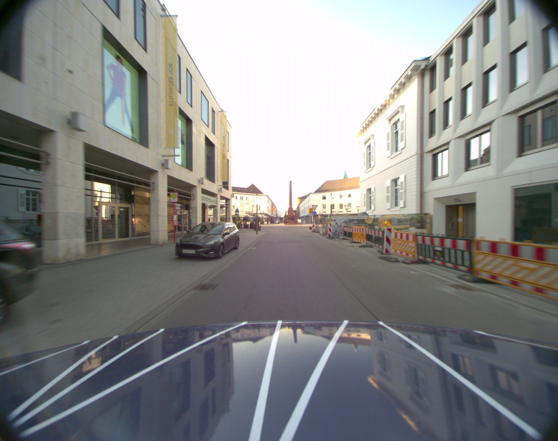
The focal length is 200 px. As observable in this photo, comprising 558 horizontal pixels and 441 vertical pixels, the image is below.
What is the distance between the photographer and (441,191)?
13202 millimetres

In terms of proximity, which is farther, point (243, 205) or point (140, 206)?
point (243, 205)

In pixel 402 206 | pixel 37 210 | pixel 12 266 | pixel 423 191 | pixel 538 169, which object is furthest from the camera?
pixel 402 206

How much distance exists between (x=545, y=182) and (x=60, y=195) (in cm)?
1794

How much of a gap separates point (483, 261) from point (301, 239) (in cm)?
1223

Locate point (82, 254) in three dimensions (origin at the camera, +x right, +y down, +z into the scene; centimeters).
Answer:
(-705, 113, 699)

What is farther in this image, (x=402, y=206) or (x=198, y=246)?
(x=402, y=206)

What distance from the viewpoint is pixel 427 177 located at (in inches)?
577

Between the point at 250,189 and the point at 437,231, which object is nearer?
the point at 437,231

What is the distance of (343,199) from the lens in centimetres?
6966

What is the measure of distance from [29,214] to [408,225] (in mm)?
41221

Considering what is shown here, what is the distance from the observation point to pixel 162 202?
11.6 m

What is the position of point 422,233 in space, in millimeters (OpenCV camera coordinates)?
(10452, 814, 14371)

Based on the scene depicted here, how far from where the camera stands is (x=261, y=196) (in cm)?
7552

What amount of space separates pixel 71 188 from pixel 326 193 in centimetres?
7166

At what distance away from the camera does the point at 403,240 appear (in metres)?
7.75

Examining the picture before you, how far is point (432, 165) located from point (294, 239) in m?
11.6

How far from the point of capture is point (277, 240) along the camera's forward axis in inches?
638

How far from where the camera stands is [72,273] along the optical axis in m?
5.88

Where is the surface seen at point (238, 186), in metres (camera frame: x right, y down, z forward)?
(-15.66, -13.60, 74.44)

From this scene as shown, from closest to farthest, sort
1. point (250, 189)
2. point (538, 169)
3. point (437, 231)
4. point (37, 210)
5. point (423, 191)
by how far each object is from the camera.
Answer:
point (37, 210)
point (538, 169)
point (437, 231)
point (423, 191)
point (250, 189)

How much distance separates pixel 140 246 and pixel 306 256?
9701 mm

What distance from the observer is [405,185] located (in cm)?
1641
